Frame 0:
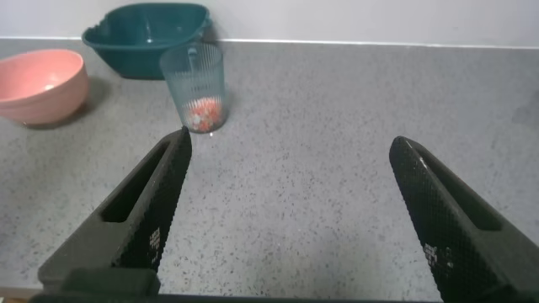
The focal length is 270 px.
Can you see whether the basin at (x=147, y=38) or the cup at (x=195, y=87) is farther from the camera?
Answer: The basin.
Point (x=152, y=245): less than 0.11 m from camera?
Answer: Yes.
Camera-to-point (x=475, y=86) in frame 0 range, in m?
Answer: 0.510 m.
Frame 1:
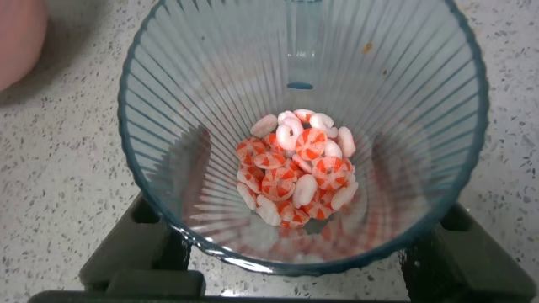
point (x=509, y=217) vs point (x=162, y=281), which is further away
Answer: Point (x=509, y=217).
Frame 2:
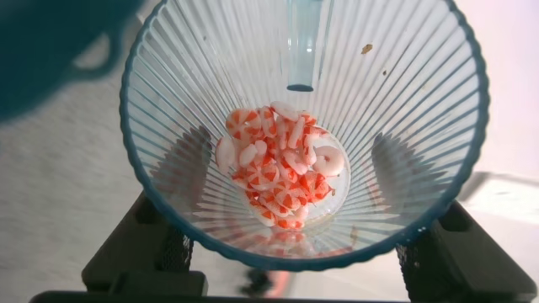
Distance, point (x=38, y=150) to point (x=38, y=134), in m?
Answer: 0.013 m.
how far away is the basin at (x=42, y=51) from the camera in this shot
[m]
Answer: 0.197 m.
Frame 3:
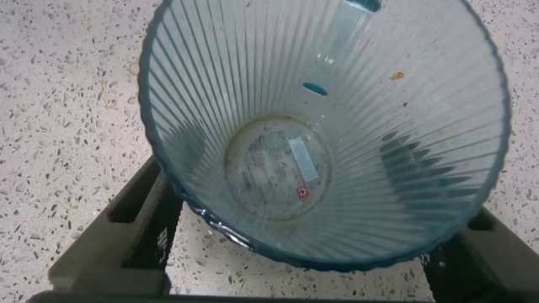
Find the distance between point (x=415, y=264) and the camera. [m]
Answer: 0.157 m.
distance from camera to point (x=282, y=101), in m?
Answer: 0.155 m.
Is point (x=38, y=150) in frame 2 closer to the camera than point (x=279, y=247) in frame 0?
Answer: Yes.
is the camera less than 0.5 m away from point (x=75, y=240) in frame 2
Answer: Yes.
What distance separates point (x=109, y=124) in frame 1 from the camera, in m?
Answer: 0.191 m.
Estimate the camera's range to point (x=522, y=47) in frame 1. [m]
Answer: 0.168 m.
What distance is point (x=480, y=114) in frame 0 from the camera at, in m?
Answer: 0.450 m.
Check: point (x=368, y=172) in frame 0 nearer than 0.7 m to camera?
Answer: Yes.
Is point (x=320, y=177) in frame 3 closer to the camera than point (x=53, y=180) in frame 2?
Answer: Yes.
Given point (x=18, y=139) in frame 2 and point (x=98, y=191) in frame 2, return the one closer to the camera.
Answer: Point (x=18, y=139) in frame 2.
